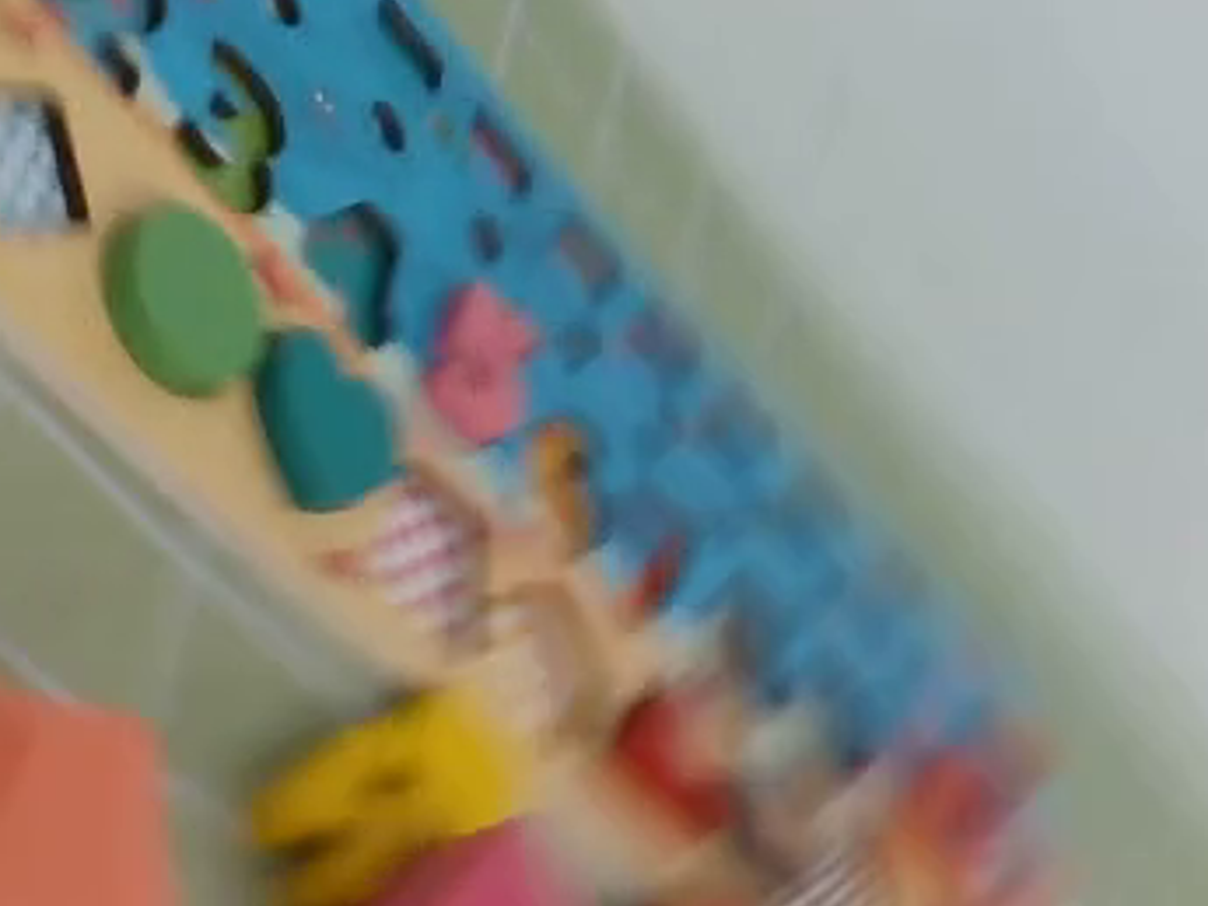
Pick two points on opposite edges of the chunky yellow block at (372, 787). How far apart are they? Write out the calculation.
Real size ~ 2.3 cm
Edge pixels: (343, 736), (411, 854)
Size in pixels = sqrt((411 - 343)**2 + (854 - 736)**2) = 136 px
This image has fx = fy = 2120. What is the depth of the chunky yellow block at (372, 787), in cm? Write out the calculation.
Depth = focal length * real size / size in pixels = 2120 * 2.3 / 136 = 35.9 cm
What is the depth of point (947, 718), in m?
0.663
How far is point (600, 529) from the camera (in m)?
0.505
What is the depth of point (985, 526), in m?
0.773
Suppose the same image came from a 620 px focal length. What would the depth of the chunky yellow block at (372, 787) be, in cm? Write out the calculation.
Depth = focal length * real size / size in pixels = 620 * 2.3 / 136 = 10.5 cm
